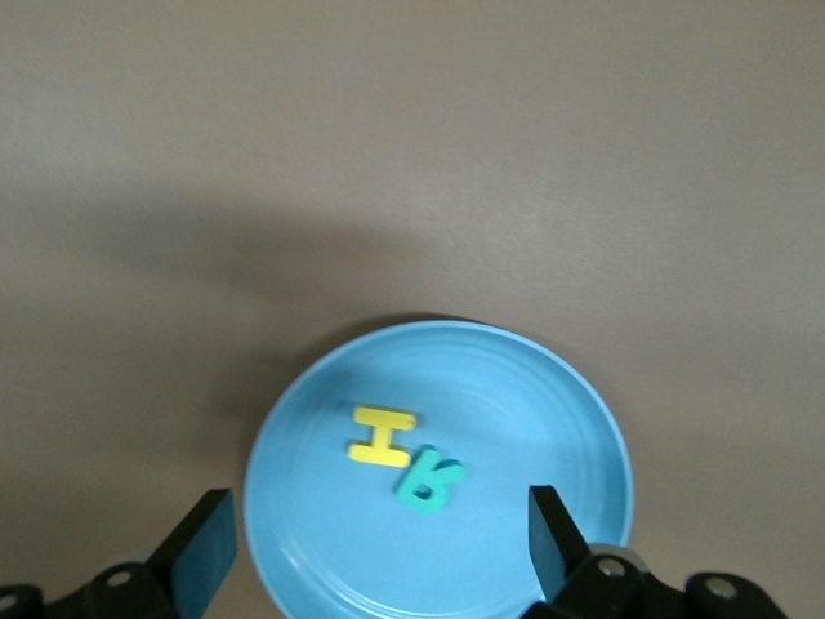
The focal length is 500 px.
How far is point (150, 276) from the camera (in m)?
0.256
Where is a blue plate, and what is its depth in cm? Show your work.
Position in the image: (342, 548)
Edges: (248, 469), (629, 469)
Size in the image = 629 - 248 = 381 px
True size ~ 19.2 cm
Distance from the camera = focal length * true size / size in the image = 500 * 19.2 / 381 = 25.2 cm
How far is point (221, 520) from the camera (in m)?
0.138
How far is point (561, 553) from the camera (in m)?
0.114
